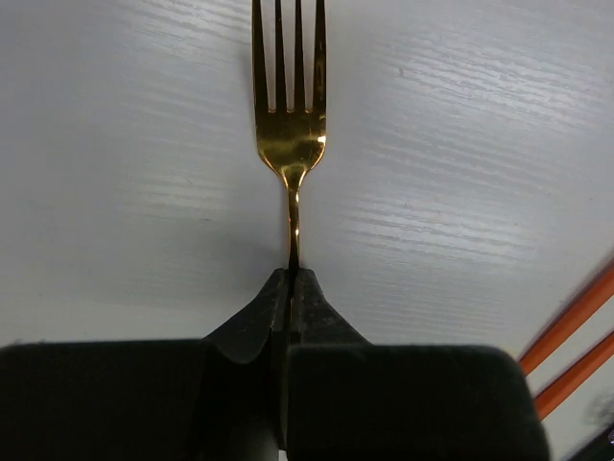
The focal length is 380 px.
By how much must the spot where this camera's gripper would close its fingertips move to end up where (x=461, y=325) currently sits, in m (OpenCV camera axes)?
(0.072, 0.023, 0.014)

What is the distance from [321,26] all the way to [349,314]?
0.107 meters

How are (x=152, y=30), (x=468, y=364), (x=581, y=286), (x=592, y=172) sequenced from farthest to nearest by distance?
(x=581, y=286) → (x=592, y=172) → (x=152, y=30) → (x=468, y=364)

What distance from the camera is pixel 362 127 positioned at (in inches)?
4.99

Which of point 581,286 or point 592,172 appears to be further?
point 581,286

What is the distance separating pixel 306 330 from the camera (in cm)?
8.5

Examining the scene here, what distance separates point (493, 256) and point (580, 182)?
0.135ft

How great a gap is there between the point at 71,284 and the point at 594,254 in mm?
210

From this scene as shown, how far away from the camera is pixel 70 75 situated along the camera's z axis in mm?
115

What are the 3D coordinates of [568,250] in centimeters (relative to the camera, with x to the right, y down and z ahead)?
(10.5, 0.6, 15.1)

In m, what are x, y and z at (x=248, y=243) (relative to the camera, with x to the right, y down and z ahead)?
(-0.023, 0.003, 0.141)

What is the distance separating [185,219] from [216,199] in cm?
1.4

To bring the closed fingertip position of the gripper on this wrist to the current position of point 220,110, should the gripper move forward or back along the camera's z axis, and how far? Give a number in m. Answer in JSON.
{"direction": "back", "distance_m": 0.028}

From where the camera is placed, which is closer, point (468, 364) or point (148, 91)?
point (468, 364)

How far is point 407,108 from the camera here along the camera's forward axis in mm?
125

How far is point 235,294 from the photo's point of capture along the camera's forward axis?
0.492ft

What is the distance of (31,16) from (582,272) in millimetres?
216

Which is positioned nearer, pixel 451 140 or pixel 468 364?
pixel 468 364

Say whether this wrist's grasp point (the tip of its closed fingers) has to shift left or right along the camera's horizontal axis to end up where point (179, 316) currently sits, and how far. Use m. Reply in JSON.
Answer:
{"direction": "left", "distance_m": 0.047}

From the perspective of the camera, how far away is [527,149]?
0.133 m

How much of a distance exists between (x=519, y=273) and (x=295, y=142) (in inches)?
4.23

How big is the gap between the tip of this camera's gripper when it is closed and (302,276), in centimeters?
1.6

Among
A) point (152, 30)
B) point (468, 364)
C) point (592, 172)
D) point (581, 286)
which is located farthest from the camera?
point (581, 286)

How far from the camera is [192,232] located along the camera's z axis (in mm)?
138

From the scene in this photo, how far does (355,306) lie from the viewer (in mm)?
156

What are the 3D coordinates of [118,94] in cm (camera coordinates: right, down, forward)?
(-6.1, -4.5, 11.8)

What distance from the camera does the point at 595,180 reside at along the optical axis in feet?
0.459
